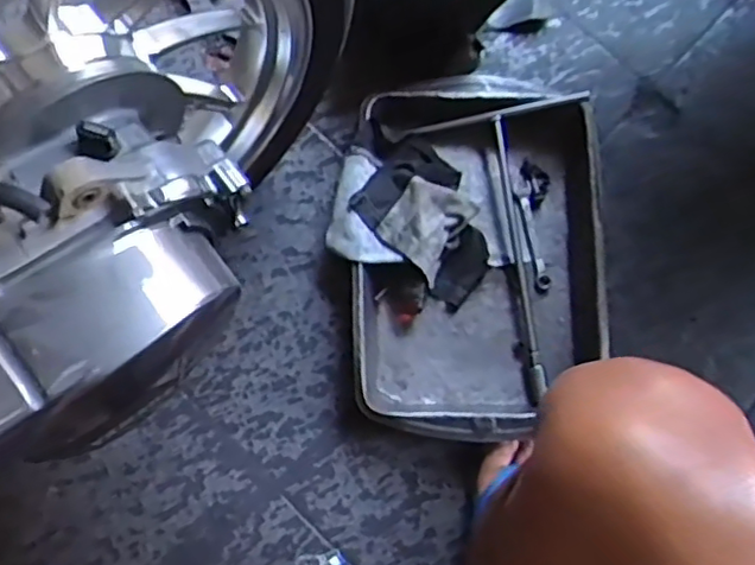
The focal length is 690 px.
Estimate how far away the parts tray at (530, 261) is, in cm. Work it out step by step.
Opposite edges: (474, 75), (471, 442)
Real span ≈ 38.0 cm
Span in pixels = √((474 - 471)² + (442 - 75)²) = 367 px
Distance = focal length × real span / span in pixels = 690 × 38.0 / 367 = 71.4 cm
